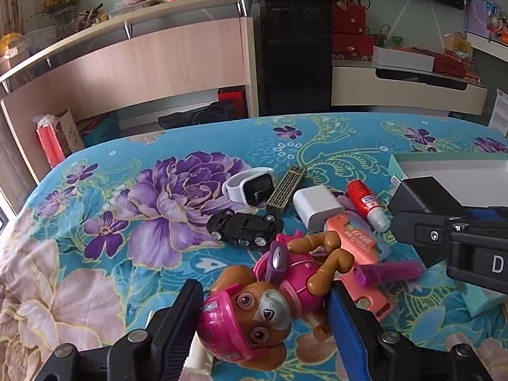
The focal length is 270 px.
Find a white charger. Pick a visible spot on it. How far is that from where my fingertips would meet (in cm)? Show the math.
Where the fingertips would meet: at (261, 283), depth ~ 13.1 cm
White charger: at (315, 203), depth ~ 26.9 cm
Forward = object depth - fingertip depth = 26.9 - 13.1 = 13.8 cm
Right of the fingertips ~ 5.6 cm
Down from the fingertips ~ -4.6 cm
Total distance = sqrt(forward**2 + right**2 + down**2) = sqrt(13.8**2 + 5.6**2 + (-4.6)**2) = 15.6 cm
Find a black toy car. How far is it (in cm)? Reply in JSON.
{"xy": [247, 230], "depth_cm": 24.6}
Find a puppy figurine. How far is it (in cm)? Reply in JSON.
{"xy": [250, 310], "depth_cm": 10.0}
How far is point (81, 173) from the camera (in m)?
0.39
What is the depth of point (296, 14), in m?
0.96
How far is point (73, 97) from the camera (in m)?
1.20
